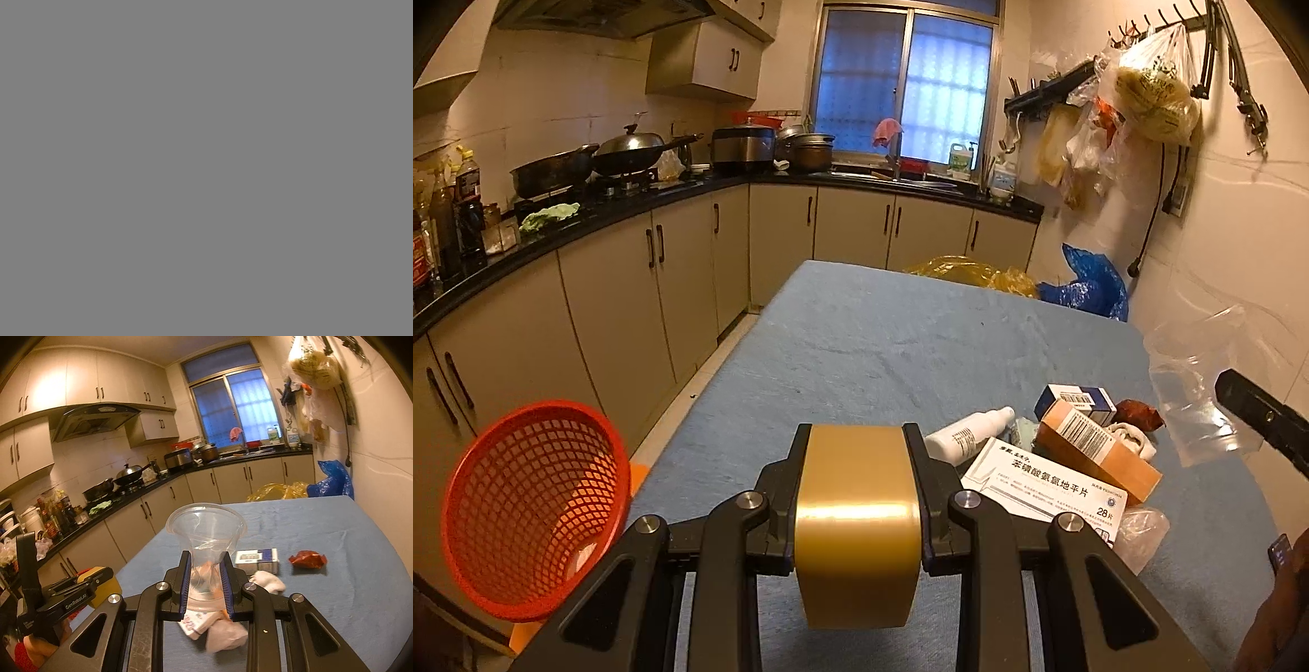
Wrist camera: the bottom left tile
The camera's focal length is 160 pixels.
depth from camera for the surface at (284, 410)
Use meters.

It's roughly 1.467 meters from the lens.

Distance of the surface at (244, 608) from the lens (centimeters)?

About 6.4 centimeters.

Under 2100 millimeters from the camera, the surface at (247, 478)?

Yes

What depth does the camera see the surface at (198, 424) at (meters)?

I'd estimate 2.029 meters.

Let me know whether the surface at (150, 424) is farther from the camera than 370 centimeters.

No

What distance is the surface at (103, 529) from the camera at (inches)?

Roughly 34.9 inches from the viewpoint.

